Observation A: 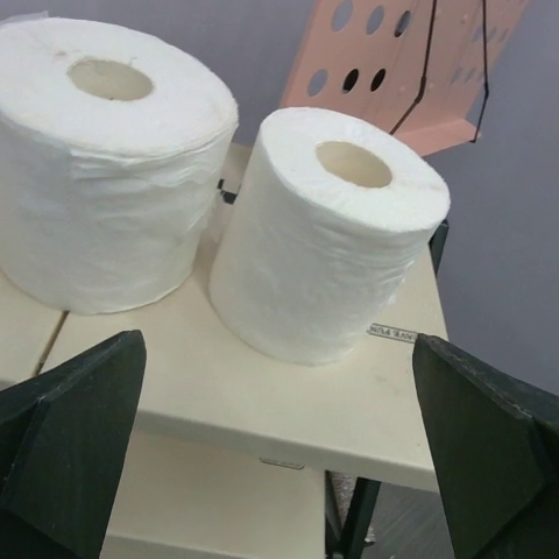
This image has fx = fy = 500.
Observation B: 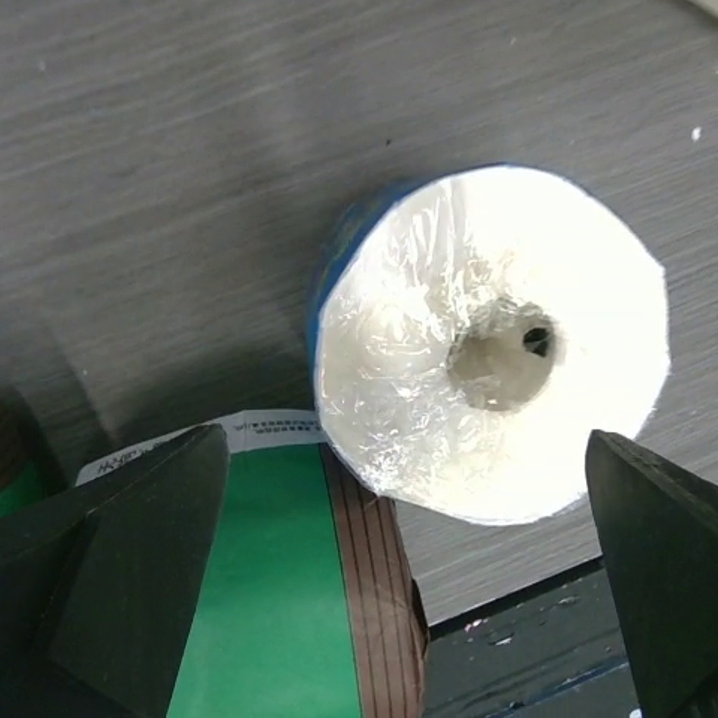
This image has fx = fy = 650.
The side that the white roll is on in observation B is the right.
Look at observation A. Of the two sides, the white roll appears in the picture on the left.
